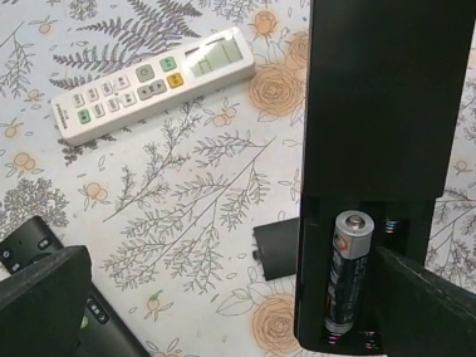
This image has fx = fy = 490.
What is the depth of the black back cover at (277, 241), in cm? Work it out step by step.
Actual size ≈ 3.7 cm
Edge pixels: (276, 222), (279, 276)
Size in the image = sqrt((279 - 276)^2 + (276 - 222)^2) = 54 px
Distance = focal length * actual size / size in the image = 490 * 3.7 / 54 = 33.6 cm
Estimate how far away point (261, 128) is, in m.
0.364
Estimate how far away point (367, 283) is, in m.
0.143
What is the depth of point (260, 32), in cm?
38.1
